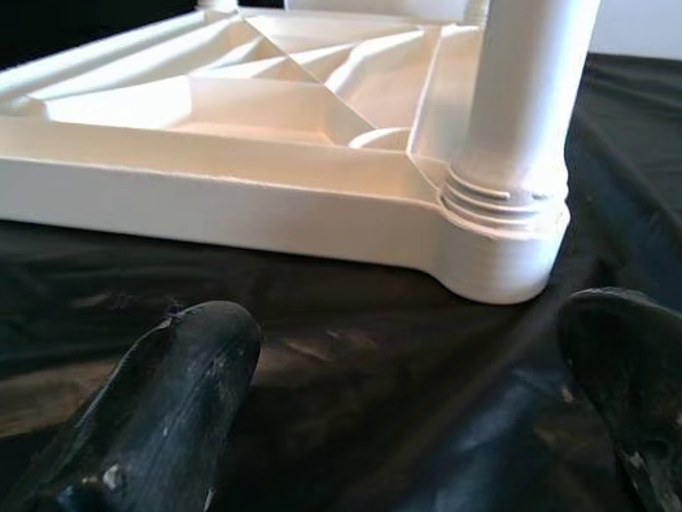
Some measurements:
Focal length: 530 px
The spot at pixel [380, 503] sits 12 centimeters from the camera.
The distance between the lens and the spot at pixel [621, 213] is 26 centimeters.
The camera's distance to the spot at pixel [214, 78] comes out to 33 centimeters.
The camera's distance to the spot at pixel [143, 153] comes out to 24 centimeters.
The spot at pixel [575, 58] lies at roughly 16 centimeters from the camera.
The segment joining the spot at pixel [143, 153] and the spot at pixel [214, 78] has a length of 11 centimeters.
